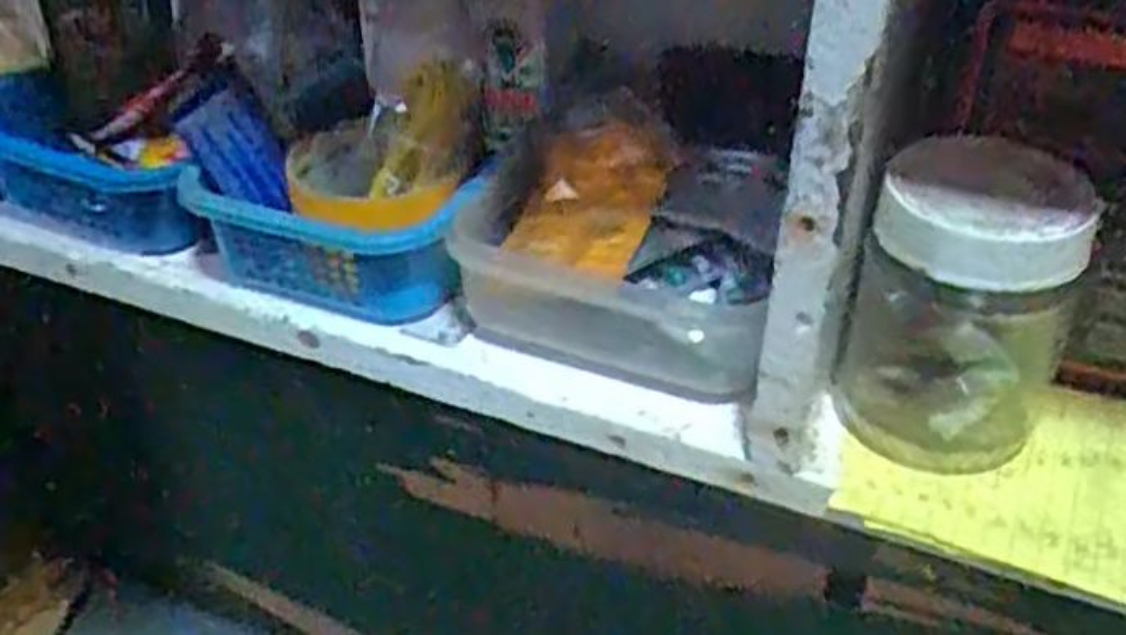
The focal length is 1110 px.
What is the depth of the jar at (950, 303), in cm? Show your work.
Edge pixels: (1007, 139), (921, 469)
Physical size ≈ 12.2 cm
Size in pixels = √((1007 - 921)² + (469 - 139)²) = 341 px
Depth = focal length × physical size / size in pixels = 1110 × 12.2 / 341 = 39.7 cm
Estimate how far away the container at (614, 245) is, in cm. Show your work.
Edge pixels: (451, 223), (767, 313)
Physical size ≈ 13.9 cm
Size in pixels = √((767 - 451)² + (313 - 223)²) = 329 px
Depth = focal length × physical size / size in pixels = 1110 × 13.9 / 329 = 46.9 cm
